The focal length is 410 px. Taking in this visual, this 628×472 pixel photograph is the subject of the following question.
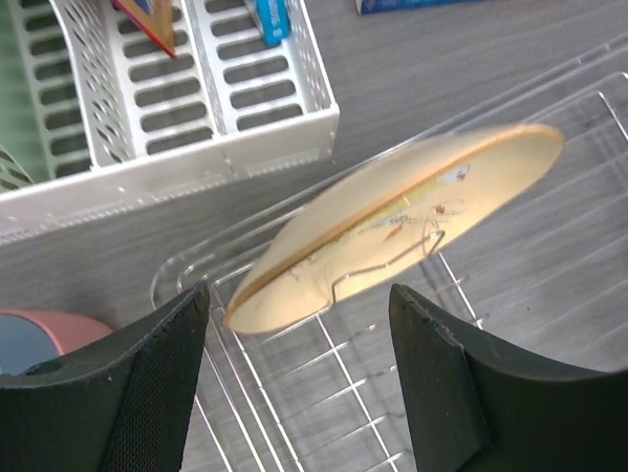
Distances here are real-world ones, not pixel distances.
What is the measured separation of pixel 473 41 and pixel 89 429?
41.8 cm

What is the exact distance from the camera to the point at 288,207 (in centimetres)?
35.0

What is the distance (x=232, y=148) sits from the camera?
27.9cm

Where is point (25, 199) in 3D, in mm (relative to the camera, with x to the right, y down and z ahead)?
(-188, -24, 265)

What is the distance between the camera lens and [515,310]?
1.130 ft

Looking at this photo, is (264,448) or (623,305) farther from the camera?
(623,305)

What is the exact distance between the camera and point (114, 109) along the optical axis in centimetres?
32.8

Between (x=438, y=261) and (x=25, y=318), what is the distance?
29.5 cm

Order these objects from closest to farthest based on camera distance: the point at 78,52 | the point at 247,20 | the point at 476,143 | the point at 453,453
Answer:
the point at 453,453
the point at 476,143
the point at 78,52
the point at 247,20

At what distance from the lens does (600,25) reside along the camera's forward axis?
0.38 m

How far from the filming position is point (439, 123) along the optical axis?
14.36 inches

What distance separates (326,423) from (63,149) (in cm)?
31.5

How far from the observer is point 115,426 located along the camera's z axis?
0.07 m

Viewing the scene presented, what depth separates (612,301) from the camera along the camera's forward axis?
348mm

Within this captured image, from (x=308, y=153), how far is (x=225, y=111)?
0.09 metres

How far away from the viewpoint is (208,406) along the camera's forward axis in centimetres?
32.5

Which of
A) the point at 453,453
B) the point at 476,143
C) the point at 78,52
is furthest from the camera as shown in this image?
the point at 78,52

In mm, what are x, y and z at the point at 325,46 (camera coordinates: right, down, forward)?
(10, -170, 371)

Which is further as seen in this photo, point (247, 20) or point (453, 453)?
point (247, 20)

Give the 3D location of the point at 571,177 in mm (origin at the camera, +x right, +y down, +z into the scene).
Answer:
(228, -51, 362)

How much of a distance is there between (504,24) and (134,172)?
1.148 ft

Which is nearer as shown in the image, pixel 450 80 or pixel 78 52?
pixel 78 52

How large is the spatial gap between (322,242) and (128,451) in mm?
96
